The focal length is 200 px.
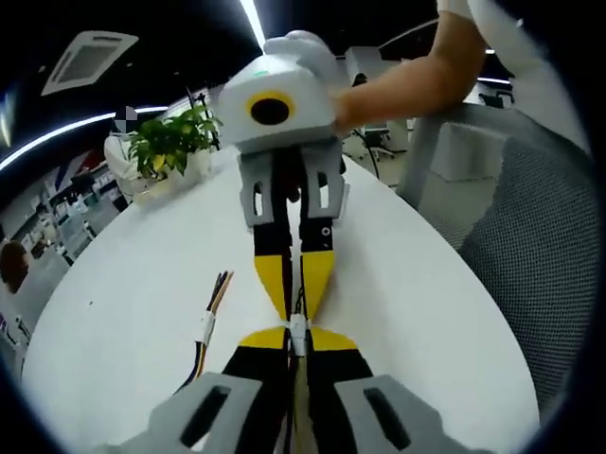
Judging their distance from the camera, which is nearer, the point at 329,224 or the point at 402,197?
the point at 329,224

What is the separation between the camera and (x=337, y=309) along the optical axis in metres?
0.157

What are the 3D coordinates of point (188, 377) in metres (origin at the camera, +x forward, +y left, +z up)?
(0.115, 0.093, -0.120)

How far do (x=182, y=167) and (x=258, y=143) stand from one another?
591 millimetres

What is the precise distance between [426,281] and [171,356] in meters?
0.251

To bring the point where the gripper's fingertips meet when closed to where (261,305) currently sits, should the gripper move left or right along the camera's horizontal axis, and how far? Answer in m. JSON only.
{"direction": "left", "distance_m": 0.034}

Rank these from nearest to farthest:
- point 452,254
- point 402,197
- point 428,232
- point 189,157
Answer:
1. point 452,254
2. point 428,232
3. point 402,197
4. point 189,157

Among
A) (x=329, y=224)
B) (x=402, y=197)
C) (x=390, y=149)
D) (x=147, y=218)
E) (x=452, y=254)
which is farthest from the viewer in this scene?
(x=390, y=149)

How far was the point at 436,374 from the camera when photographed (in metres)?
0.087

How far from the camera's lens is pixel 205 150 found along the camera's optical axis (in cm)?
63.5

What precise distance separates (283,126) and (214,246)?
0.219 meters

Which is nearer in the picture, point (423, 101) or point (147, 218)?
point (423, 101)

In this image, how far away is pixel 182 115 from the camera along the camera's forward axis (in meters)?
0.526

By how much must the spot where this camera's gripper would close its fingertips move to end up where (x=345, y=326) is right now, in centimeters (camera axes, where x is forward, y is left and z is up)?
(1.8, -3.7, -2.2)

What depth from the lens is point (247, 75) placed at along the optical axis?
89 millimetres

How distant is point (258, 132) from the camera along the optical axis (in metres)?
0.121

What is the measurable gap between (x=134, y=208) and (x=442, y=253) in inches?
45.70

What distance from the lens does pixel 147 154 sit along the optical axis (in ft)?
1.653

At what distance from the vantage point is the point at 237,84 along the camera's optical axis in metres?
0.088

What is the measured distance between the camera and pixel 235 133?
0.120 meters

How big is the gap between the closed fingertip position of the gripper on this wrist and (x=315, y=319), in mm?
38

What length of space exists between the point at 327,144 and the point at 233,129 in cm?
7.0

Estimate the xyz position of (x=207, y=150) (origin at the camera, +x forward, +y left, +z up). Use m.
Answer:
(0.644, 0.347, 0.313)

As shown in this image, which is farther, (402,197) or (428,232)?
(402,197)

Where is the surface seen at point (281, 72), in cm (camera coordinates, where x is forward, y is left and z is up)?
(8.4, 1.1, 9.1)

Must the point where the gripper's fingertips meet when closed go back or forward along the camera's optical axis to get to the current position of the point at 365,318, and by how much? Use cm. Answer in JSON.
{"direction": "forward", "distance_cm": 2.0}

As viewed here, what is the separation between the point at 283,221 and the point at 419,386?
0.510 ft
